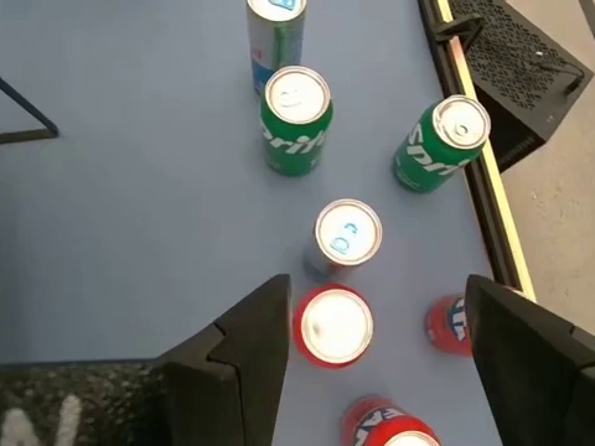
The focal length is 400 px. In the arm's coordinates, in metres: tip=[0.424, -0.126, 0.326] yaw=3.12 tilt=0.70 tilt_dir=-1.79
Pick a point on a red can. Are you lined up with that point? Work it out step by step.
Red can: pixel (334, 325)
Going straight down, the gripper lands at: (314, 335)
Error right in the image: about 0.015 m
Error up in the image: about 0.008 m
Image right, in the arm's axes = (cos(yaw), sin(yaw)) = (cos(3.12), sin(3.12)) = (-1.000, 0.022)
Image up, in the arm's axes = (-sin(yaw), cos(yaw)) = (-0.022, -1.000)
Move = error right * image right + error up * image up = 0.015 * (-1.000, 0.022) + 0.008 * (-0.022, -1.000) = (-0.015, -0.008) m
Goal = tip + move = (0.424, -0.126) + (-0.015, -0.008) = (0.409, -0.134) m
Distance to move = sqrt((-0.015)^2 + (-0.008)^2) = 0.017 m
Lined up (within 0.02 m)? 0.017 < 0.02, so yes
